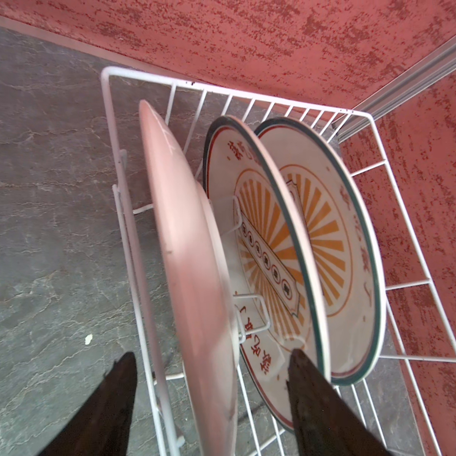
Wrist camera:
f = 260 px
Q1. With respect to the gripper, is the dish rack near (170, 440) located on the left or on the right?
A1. The dish rack lies to the gripper's left.

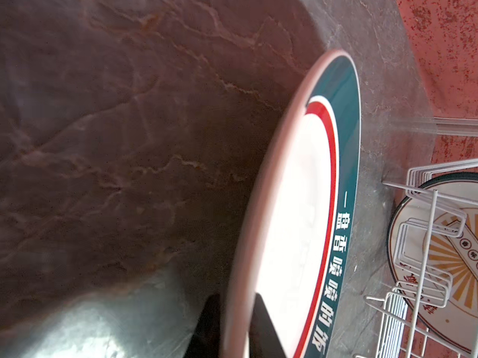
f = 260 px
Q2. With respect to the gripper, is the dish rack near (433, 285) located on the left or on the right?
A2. The dish rack lies to the gripper's right.

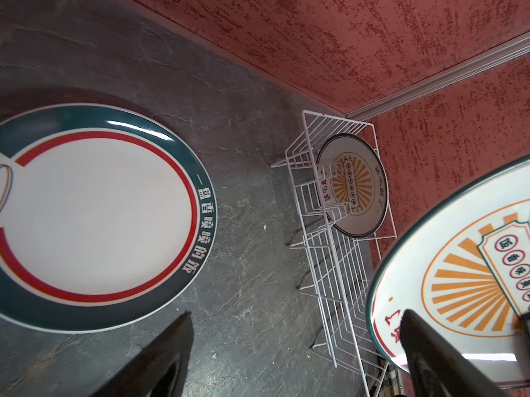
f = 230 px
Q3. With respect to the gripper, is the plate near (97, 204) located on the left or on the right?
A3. The plate near (97, 204) lies to the gripper's left.

